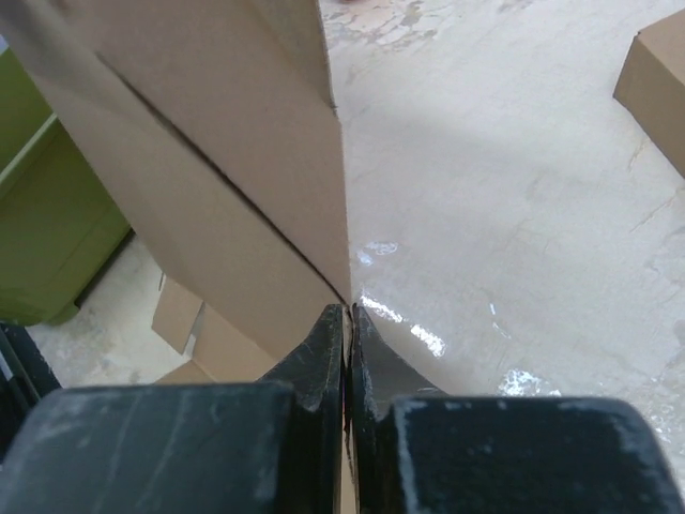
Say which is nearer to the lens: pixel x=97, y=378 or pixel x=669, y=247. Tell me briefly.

Pixel x=669, y=247 is closest.

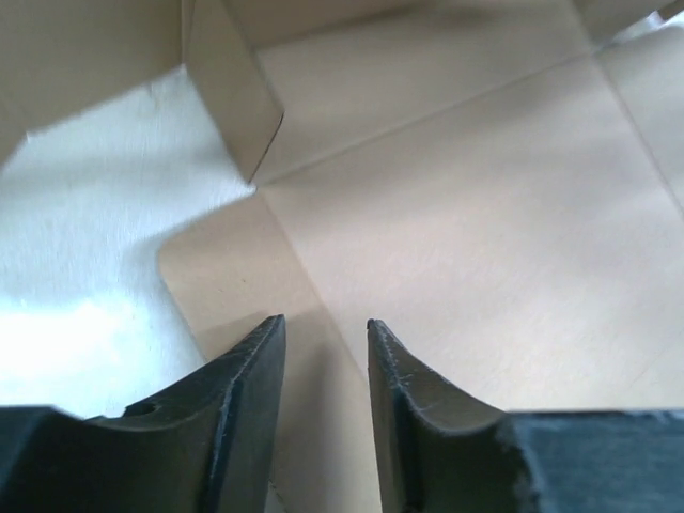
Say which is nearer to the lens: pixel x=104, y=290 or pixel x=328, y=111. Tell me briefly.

Pixel x=104, y=290 is closest.

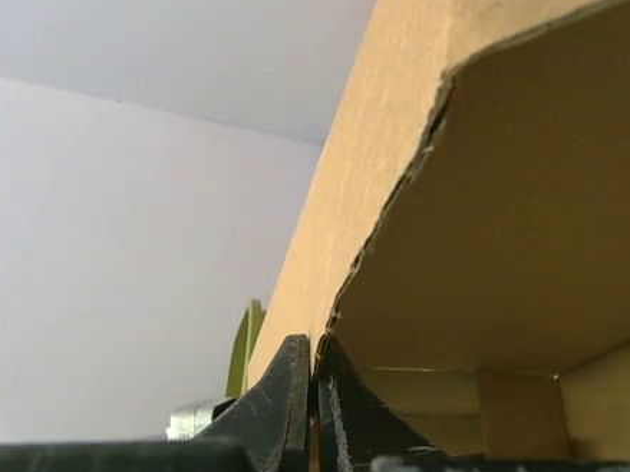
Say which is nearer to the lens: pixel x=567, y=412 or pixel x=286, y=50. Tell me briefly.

Pixel x=567, y=412 is closest.

